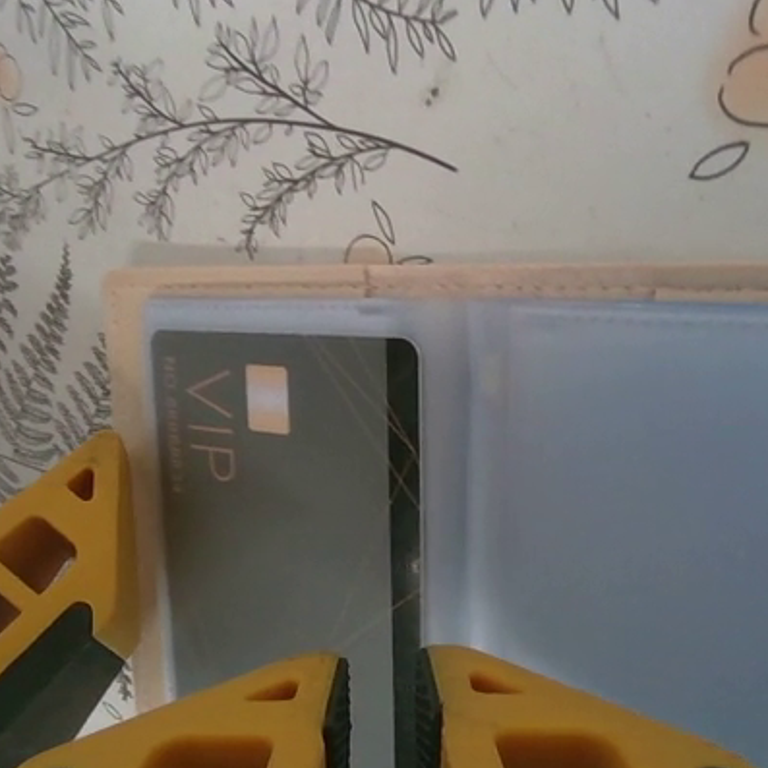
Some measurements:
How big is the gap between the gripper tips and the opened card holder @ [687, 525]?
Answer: 4.3 cm
